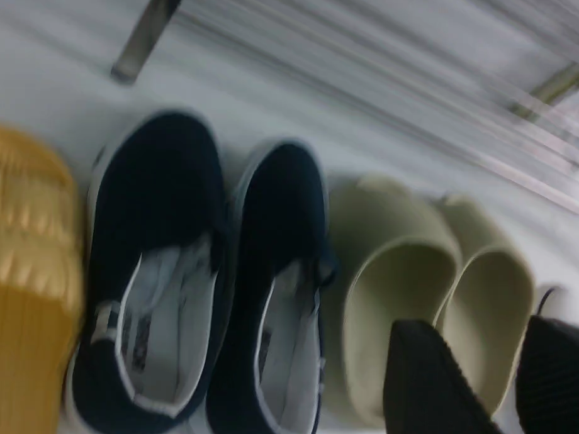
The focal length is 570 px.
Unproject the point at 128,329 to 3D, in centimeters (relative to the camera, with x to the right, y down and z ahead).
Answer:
(-9.4, 6.5, 32.6)

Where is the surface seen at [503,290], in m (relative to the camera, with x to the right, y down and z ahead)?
(0.196, 0.068, 0.533)

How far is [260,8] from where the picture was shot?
57.3 cm

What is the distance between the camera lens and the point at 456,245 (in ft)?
1.617

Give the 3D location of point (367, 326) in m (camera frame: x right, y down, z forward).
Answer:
(0.062, 0.088, 0.458)

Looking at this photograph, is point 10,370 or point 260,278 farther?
point 260,278

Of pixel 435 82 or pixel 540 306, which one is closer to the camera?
pixel 540 306

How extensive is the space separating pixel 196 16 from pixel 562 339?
50.9cm

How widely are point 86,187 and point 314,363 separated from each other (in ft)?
0.656

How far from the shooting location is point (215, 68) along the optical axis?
0.533m

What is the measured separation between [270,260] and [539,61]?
0.455 meters

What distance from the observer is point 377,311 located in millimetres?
471

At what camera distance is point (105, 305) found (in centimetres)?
30.1

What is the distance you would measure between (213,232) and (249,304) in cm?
5.2

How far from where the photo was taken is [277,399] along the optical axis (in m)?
0.351

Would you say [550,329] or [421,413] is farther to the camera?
[550,329]

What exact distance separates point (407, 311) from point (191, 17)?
336 mm

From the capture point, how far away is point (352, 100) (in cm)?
61.8

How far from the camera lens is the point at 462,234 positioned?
51.5 cm

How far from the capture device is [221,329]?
1.107ft

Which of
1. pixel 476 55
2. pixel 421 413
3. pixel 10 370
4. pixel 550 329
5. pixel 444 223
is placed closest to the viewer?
pixel 421 413

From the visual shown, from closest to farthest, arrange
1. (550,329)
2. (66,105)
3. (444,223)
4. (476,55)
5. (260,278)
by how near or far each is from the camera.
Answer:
(550,329) < (260,278) < (66,105) < (444,223) < (476,55)

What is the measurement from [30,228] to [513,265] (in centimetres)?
41.3
